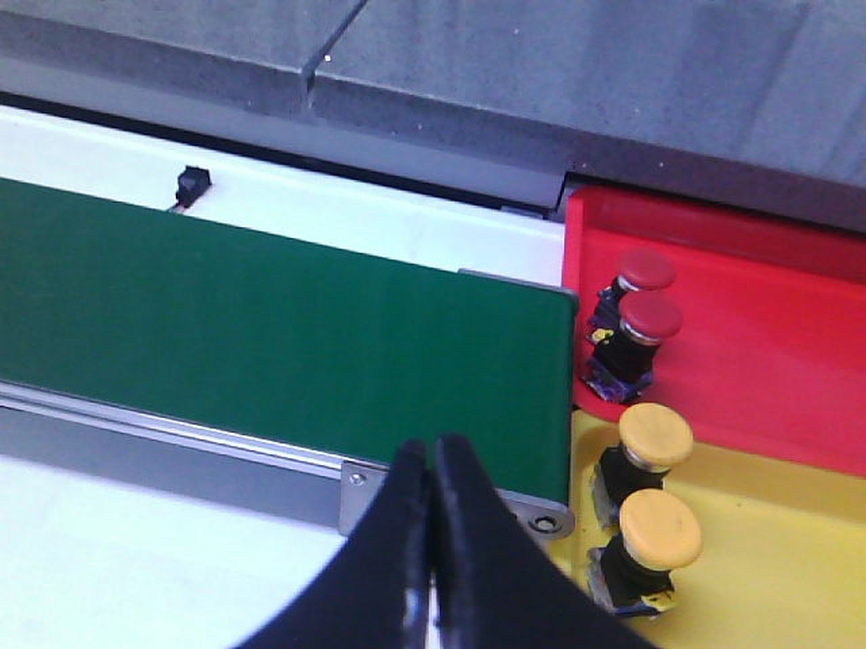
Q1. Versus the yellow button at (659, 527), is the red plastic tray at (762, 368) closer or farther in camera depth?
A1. farther

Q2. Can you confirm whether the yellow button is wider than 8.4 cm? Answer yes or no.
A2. No

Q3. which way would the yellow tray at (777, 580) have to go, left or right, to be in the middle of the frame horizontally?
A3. left

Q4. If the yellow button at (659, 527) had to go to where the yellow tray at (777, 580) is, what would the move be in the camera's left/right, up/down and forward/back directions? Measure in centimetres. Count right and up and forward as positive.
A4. (8.6, -5.0, 6.3)

